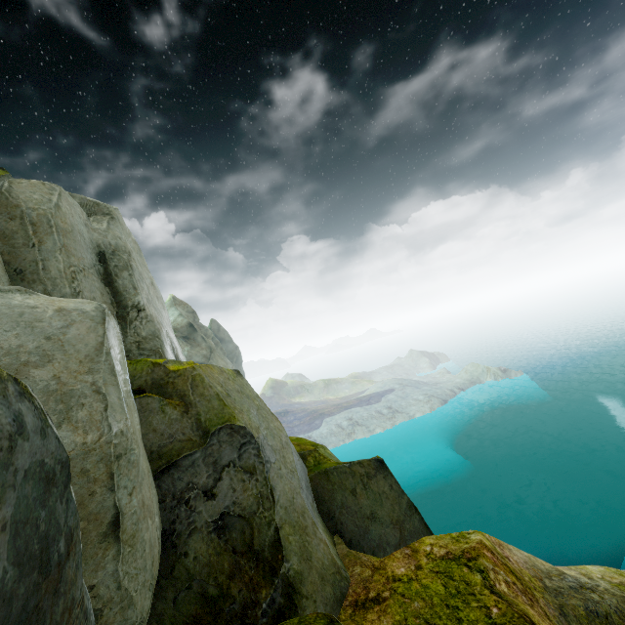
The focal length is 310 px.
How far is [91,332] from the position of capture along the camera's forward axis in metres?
4.63

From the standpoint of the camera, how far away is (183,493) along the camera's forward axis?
23.7ft

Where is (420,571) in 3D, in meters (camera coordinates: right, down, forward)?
(2.59, 6.23, 7.50)

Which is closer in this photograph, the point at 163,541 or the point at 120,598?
the point at 120,598

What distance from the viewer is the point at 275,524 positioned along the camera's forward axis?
7.68 meters

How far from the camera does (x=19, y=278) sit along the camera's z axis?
8.40 m

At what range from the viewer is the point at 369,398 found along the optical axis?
61.1 metres

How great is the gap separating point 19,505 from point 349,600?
9.00 meters

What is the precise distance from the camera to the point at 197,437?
25.8 ft

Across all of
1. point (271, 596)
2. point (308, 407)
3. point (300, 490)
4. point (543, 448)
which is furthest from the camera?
point (308, 407)

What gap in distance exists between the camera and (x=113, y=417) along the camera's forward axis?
4172 millimetres

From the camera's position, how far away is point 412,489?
3784 cm

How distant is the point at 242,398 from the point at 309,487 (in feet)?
12.3

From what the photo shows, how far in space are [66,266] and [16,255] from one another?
1.10 m

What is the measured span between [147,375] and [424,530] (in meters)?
10.9

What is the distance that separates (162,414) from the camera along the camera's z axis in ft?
25.5

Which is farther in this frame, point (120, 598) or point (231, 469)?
point (231, 469)

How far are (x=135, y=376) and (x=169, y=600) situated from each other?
5.21m

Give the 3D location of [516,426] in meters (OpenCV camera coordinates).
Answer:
(35.94, 20.08, 55.16)

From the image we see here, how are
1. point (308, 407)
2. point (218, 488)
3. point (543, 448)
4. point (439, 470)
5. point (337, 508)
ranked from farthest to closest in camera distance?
point (308, 407) > point (543, 448) > point (439, 470) > point (337, 508) > point (218, 488)

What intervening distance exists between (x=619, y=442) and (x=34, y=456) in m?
64.3

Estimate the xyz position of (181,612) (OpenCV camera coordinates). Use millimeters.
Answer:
(-2505, 5728, 5961)

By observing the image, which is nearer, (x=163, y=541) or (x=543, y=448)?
(x=163, y=541)
